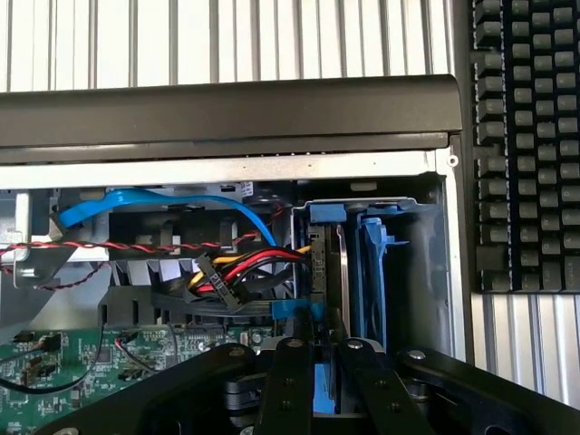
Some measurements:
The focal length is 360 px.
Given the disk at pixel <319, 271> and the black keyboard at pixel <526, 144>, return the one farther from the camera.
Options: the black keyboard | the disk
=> the black keyboard
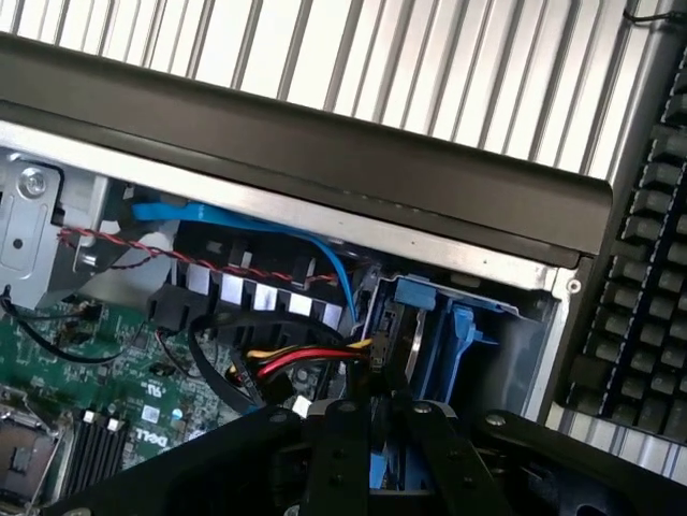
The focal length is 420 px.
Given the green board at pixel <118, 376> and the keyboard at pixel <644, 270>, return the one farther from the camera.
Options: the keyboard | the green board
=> the green board
